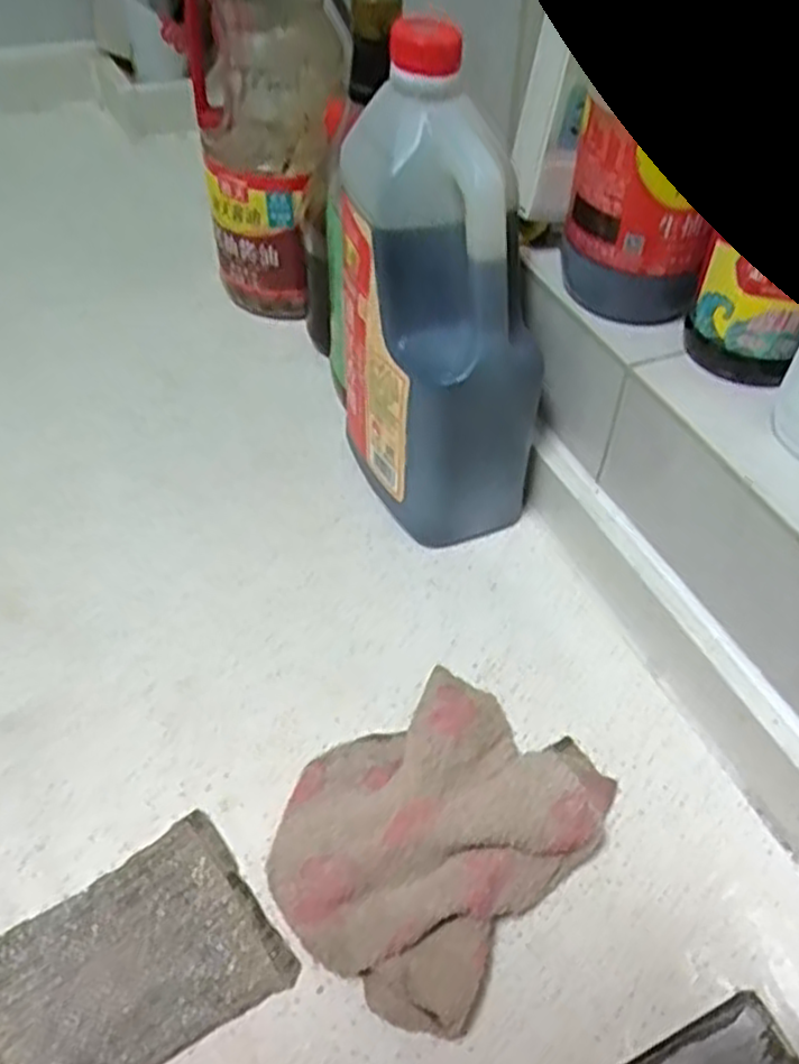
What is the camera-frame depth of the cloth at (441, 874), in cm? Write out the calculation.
Edge pixels: (569, 739), (373, 1012)
True size across the view ≈ 16.2 cm
Apparent size = √((569 − 373)² + (1012 − 739)²) = 336 px
Focal length ≈ 850 px
Depth = focal length × true size ÷ apparent size = 850 × 16.2 ÷ 336 = 41.0 cm
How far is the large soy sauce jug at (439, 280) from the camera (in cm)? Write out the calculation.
Edge pixels: (435, 15), (446, 548)
True size across the view ≈ 30.9 cm
Apparent size = √((446 − 435)² + (548 − 15)²) = 533 px
Depth = focal length × true size ÷ apparent size = 850 × 30.9 ÷ 533 = 49.3 cm
